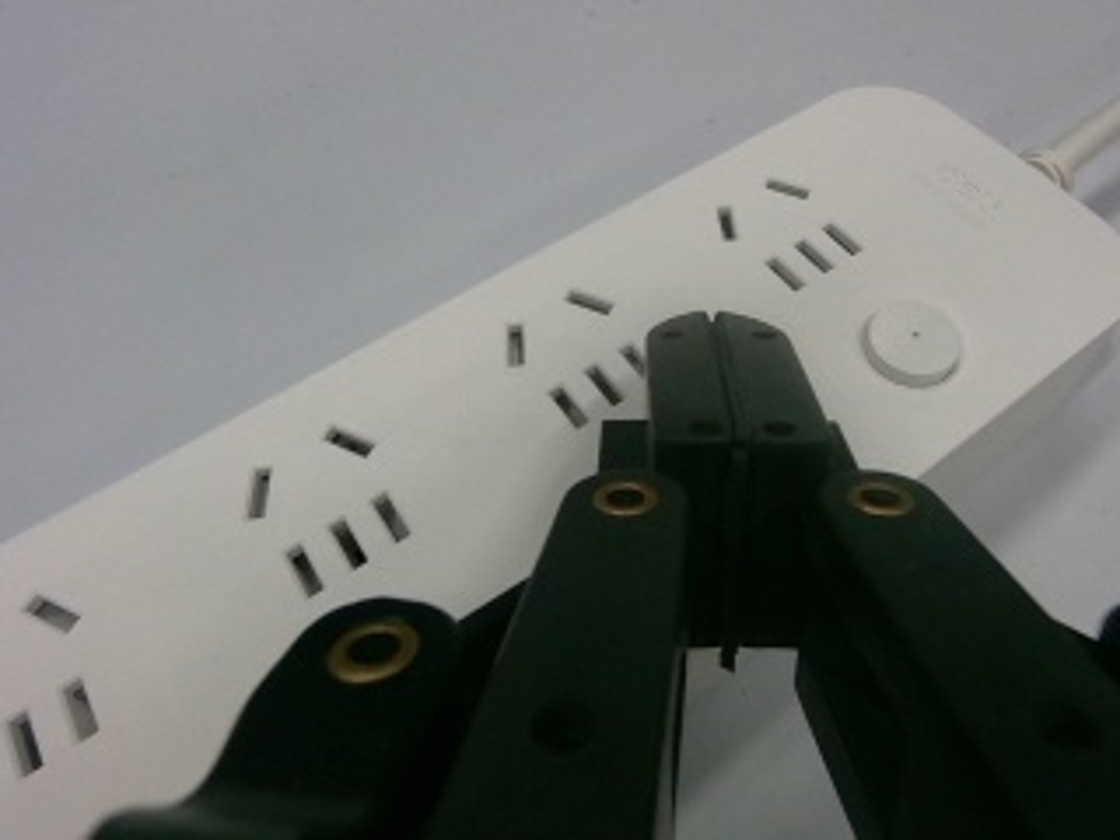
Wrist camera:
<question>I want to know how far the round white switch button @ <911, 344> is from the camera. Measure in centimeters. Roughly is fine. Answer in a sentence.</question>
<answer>The camera sees the round white switch button @ <911, 344> at a depth of 11 cm.</answer>
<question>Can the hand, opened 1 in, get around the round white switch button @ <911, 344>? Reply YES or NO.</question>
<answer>YES</answer>
